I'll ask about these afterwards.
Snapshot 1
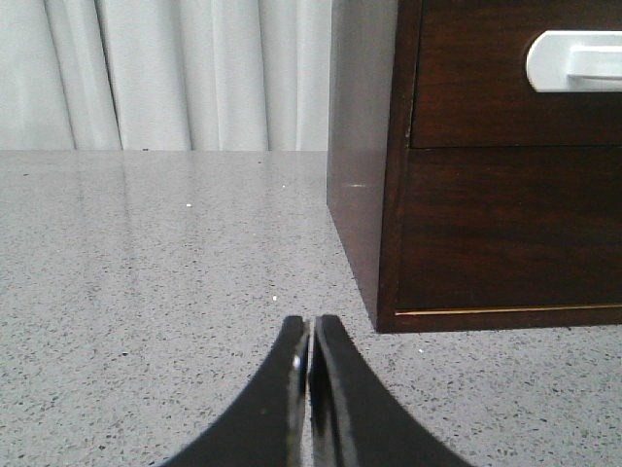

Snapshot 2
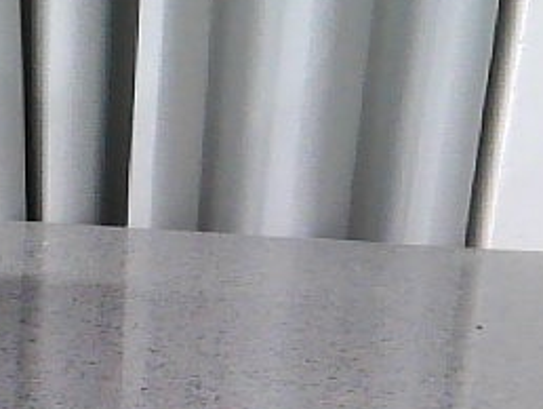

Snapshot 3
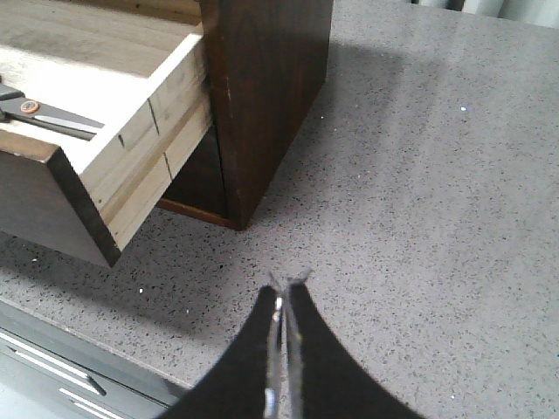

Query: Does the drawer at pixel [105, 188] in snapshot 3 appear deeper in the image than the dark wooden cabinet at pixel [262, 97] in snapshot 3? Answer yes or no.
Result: no
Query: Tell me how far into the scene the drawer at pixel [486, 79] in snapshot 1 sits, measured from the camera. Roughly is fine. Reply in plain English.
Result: 25 cm or so.
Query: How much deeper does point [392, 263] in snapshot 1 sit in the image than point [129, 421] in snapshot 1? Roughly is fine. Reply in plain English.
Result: The gap is 5 cm.
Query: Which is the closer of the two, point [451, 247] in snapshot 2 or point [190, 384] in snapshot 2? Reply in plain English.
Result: Point [190, 384] in snapshot 2 is the nearer one.
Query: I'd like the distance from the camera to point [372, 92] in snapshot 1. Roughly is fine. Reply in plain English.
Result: 29 cm from the camera.
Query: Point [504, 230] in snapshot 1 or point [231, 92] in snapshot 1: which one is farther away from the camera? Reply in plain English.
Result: Point [231, 92] in snapshot 1 is further.
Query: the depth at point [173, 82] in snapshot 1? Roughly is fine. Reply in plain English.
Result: Roughly 72 cm.
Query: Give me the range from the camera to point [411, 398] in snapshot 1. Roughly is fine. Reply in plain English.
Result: Its depth is about 25 cm.
